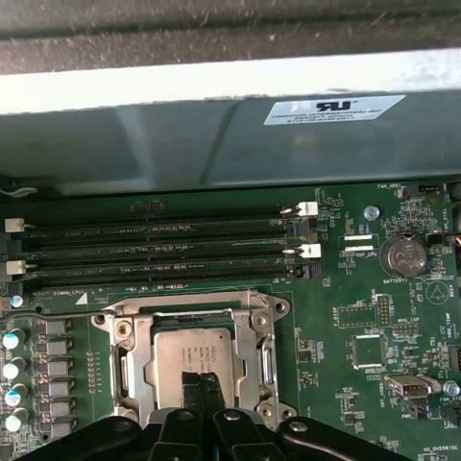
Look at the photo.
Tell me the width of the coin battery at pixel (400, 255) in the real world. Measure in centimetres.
2.3
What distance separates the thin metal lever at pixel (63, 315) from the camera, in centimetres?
17.5
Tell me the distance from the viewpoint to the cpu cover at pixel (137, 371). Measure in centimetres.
18.9
